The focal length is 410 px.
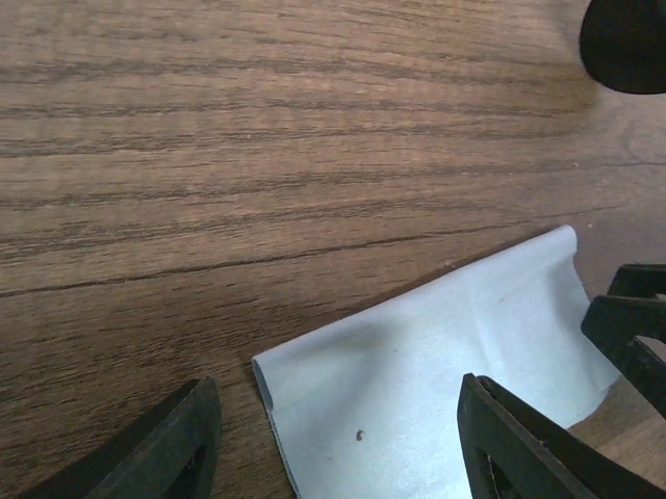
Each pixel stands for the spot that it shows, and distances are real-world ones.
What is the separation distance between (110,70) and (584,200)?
0.609ft

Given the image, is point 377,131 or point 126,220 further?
point 377,131

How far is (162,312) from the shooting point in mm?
98

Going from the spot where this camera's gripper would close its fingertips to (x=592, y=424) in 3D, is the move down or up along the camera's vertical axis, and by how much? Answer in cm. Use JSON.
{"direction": "down", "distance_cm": 3.2}

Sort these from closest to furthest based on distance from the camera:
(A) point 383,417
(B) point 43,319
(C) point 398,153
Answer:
1. (B) point 43,319
2. (A) point 383,417
3. (C) point 398,153

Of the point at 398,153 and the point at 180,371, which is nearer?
the point at 180,371

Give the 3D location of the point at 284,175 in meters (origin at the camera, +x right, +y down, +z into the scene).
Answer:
(-0.015, -0.023, 0.119)

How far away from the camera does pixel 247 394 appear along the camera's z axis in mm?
103

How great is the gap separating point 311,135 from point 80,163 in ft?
0.20

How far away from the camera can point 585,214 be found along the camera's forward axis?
0.18 m

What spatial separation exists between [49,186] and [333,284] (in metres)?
0.07

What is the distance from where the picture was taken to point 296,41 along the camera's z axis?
12.9 cm

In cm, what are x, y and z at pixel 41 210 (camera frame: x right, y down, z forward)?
(-6.7, -1.0, 9.1)

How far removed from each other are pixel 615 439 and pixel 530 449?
0.14 m

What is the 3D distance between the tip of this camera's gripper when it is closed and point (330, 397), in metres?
0.02

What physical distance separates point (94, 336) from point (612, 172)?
0.22 metres

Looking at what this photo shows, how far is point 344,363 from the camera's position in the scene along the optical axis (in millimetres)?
115

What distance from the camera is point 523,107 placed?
173mm

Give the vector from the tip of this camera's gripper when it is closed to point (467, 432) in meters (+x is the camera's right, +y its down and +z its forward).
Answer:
(0.028, 0.005, -0.005)

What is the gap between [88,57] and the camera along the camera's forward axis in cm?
10.1

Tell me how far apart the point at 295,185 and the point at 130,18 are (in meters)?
0.06

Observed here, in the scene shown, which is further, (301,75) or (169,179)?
(301,75)

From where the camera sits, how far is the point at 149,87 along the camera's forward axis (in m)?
0.11

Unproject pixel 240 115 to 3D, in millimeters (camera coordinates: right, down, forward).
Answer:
(-28, -39, 116)

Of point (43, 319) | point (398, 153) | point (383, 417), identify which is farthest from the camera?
point (398, 153)

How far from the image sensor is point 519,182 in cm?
16.3

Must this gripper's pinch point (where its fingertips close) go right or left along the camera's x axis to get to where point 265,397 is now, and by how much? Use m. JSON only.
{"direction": "left", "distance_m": 0.019}
